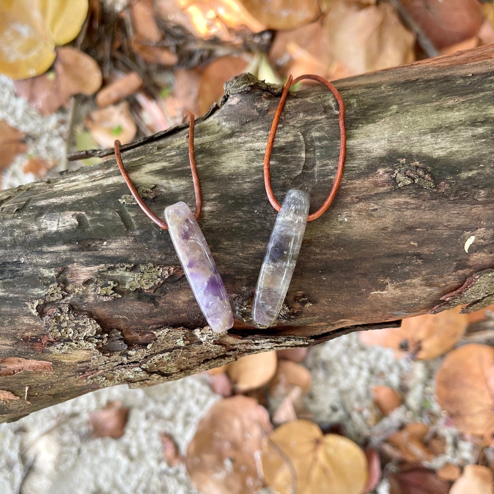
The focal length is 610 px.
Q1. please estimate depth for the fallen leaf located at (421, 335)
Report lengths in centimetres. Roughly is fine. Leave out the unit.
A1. 35

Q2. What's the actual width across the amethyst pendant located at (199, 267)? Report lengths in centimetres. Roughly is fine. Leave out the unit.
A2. 1

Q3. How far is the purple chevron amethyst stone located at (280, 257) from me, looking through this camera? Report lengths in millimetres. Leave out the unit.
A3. 210

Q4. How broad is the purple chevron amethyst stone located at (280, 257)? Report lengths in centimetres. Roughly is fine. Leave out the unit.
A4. 1

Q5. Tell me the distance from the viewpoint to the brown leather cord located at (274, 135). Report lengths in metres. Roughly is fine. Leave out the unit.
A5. 0.21

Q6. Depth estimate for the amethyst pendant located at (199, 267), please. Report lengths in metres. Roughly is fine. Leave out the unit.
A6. 0.21

